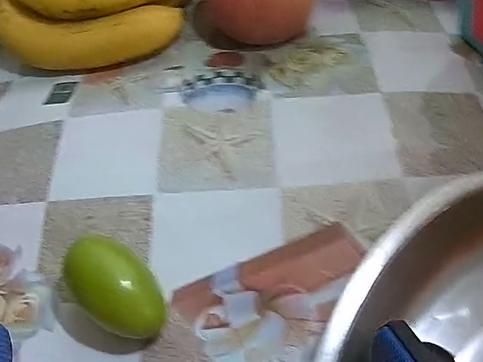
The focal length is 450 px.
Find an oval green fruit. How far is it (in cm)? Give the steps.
Location: (115, 298)
Opposite edges: (69, 246), (161, 330)
Size in the image = sqrt((161 - 69)^2 + (330 - 246)^2) = 125 px
Actual size: about 5.6 cm
Depth = focal length * actual size / size in the image = 450 * 5.6 / 125 = 20.2 cm
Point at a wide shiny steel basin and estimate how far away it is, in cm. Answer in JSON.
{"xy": [346, 304], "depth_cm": 16.1}
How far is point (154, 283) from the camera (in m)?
0.196
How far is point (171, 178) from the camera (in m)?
0.247
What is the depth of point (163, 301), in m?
0.196
